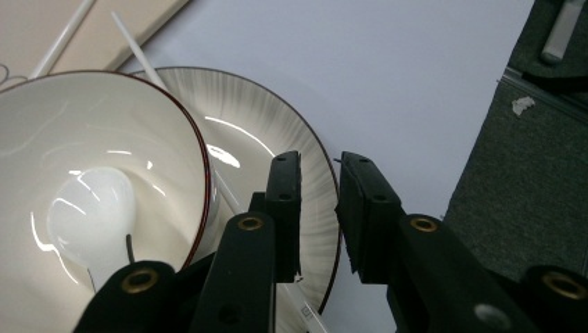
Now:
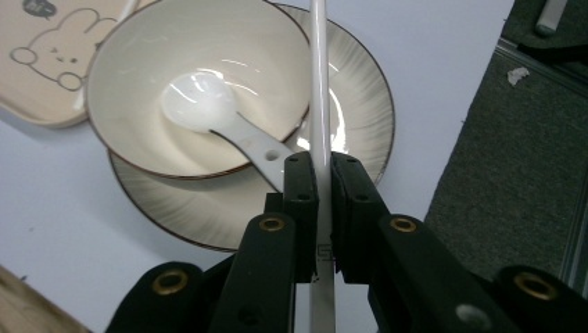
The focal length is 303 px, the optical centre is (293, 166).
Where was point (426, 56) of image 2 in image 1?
[400, 127]
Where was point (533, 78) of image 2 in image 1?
[539, 108]
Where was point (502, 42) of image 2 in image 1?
[507, 70]
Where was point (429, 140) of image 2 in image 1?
hidden
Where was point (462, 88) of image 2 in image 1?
[443, 170]
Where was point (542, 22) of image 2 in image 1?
[548, 50]
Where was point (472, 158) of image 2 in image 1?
[474, 193]
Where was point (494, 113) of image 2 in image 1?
[497, 144]
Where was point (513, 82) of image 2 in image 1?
[518, 112]
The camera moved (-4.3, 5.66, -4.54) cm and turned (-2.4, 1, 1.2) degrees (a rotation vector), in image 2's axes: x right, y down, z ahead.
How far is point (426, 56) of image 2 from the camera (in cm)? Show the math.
Match in image 1: (400, 127)
Lens distortion: small
Corrected for the turn = (400, 127) rotated by (2.4, -1, -1.2) degrees = (394, 112)
Disparity in y = 112 - 56 = 56 px
Pixels from centre = 112 - 166 = -54 px
Depth = (focal length · move down - pixels from centre · move ahead) / disparity = (303 · 5.66 - (-54) · (-4.54)) / 56 = (1714.98 - 245.16) / 56 = 1469.82 / 56 = 26.2 cm
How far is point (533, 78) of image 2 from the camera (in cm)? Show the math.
Match in image 1: (539, 108)
Lens distortion: small
Corrected for the turn = (539, 108) rotated by (2.4, -1, -1.2) degrees = (531, 91)
Disparity in y = 91 - 78 = 13 px
Pixels from centre = 91 - 166 = -75 px
Depth = (focal length · move down - pixels from centre · move ahead) / disparity = (303 · 5.66 - (-75) · (-4.54)) / 13 = (1714.98 - 340.5) / 13 = 1374.48 / 13 = 105.7 cm
